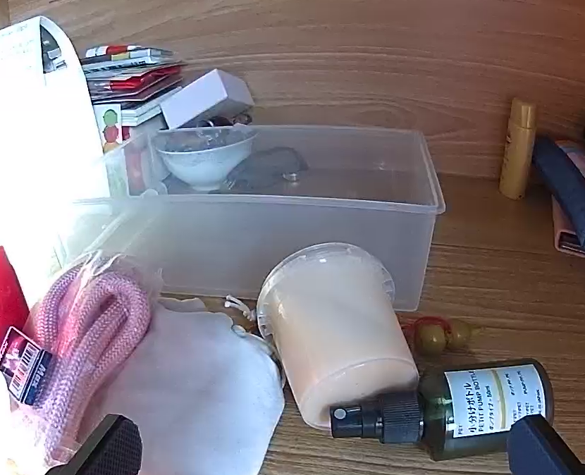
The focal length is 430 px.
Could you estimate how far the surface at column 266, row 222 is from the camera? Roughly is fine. About 240 millimetres.
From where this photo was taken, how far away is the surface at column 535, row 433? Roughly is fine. 78 millimetres or so.
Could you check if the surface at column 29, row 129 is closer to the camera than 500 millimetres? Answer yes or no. Yes
